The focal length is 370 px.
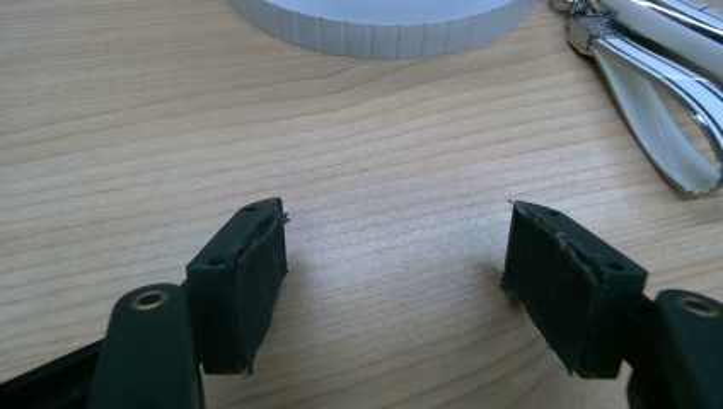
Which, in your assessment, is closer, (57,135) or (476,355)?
(476,355)

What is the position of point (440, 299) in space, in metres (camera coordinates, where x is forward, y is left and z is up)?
(0.103, -0.022, -0.026)

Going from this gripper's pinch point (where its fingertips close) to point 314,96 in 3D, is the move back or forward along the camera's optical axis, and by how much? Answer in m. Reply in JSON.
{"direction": "forward", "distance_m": 0.028}

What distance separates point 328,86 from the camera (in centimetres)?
14.5

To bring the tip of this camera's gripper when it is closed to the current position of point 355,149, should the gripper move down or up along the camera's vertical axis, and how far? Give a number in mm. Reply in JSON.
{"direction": "up", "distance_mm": 27}

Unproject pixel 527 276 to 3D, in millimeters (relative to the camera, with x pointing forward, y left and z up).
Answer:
(83, -37, -16)

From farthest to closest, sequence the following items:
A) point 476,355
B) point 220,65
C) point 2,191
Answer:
point 220,65 → point 2,191 → point 476,355

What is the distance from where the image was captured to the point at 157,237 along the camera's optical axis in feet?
0.37

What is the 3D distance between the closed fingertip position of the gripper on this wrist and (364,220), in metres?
0.009

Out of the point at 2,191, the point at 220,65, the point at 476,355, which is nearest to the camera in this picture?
the point at 476,355

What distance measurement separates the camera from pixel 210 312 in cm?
6.5

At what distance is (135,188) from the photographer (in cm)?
12.1

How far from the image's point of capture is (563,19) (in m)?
0.17

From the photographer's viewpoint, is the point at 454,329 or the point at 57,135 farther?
the point at 57,135

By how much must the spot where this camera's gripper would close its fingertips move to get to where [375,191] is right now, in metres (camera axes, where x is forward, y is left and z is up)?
(0.007, 0.005, 0.012)

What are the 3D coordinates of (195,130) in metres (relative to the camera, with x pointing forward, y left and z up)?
(0.133, 0.060, 0.027)

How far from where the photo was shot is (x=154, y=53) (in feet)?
0.50

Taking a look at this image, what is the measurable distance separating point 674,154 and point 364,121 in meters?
0.10

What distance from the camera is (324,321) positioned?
0.329ft

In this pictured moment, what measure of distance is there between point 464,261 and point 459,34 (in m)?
0.10

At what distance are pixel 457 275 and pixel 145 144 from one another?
0.11 m

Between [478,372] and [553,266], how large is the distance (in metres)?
0.04

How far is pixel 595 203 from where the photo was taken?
11.9cm

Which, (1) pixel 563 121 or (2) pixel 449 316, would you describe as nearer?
(2) pixel 449 316

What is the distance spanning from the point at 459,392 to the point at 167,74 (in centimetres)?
15.3

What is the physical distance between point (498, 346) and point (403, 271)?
0.03 meters

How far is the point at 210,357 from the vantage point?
0.07m
